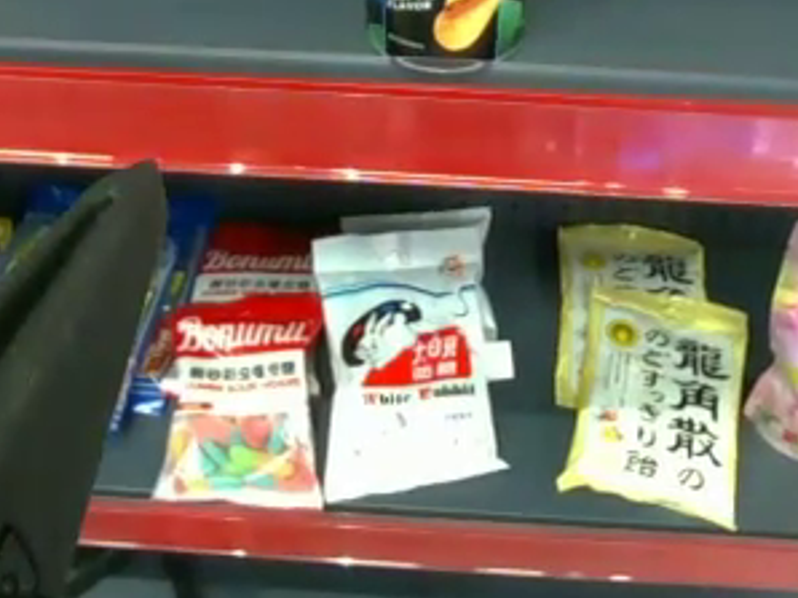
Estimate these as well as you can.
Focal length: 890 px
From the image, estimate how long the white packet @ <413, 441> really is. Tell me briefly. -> Approximately 21.0cm.
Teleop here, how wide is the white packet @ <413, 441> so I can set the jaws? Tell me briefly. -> Looks like 11.8cm.
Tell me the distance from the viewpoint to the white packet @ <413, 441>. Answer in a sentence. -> The white packet @ <413, 441> sits about 68.7cm away.
